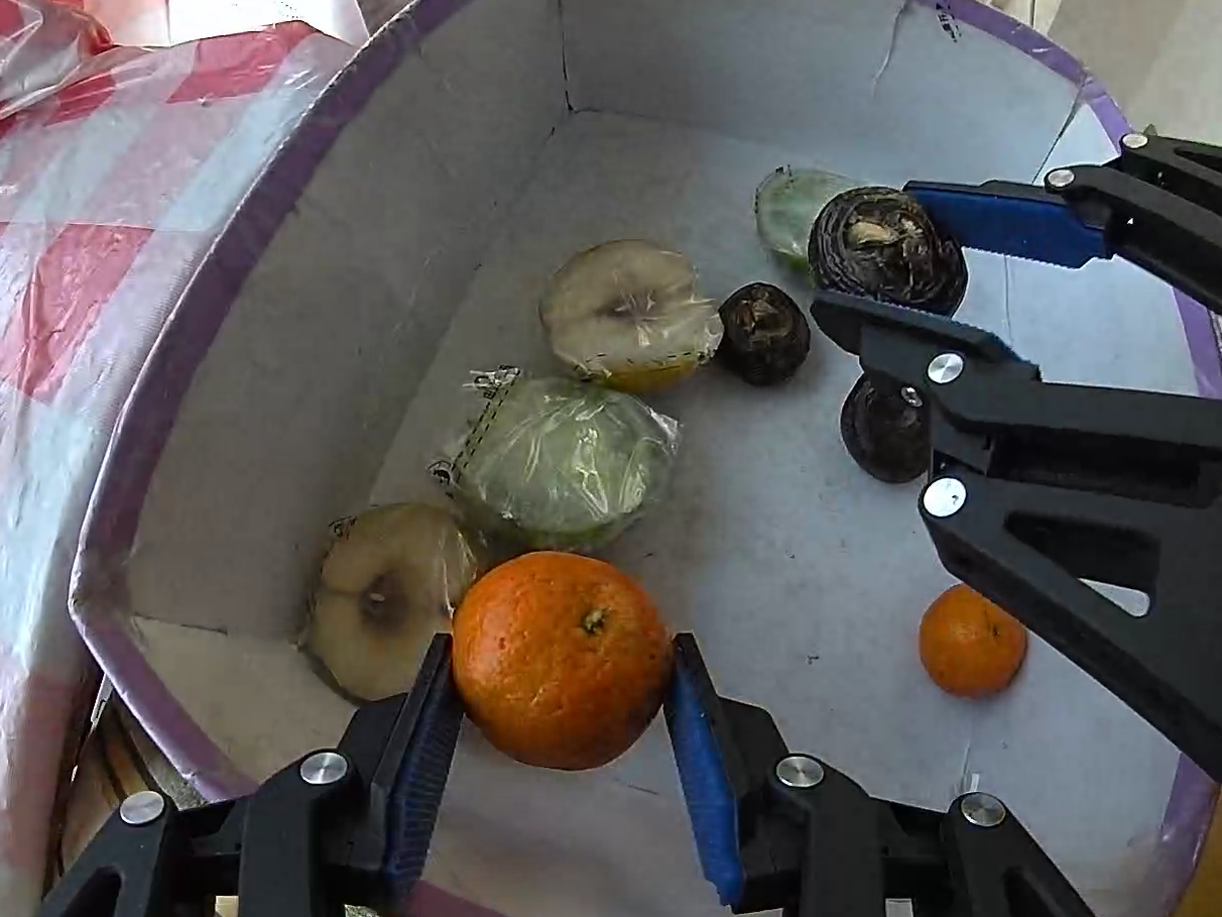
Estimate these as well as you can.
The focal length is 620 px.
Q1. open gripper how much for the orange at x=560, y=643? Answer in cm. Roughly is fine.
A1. 4

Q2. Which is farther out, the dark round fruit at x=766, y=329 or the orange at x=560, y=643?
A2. dark round fruit

